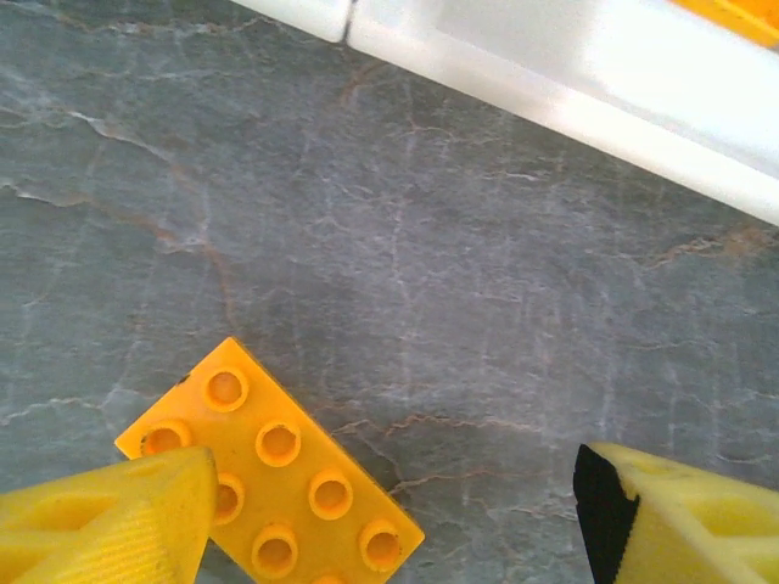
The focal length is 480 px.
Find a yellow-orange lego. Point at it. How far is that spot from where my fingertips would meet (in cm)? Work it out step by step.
Where the fingertips would meet: pixel (389, 470), depth ≈ 9.4 cm
Yellow-orange lego: pixel (304, 517), depth ≈ 10.3 cm
Ahead = object depth - fingertip depth = 10.3 - 9.4 = 0.9 cm
Right of the fingertips ≈ -1.8 cm
Down from the fingertips ≈ 1.4 cm
Distance = √(ahead² + right² + down²) = √(0.9² + (-1.8)² + 1.4²) = 2.5 cm
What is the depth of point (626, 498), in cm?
7.3
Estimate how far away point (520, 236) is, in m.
0.129
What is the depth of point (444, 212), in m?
0.126
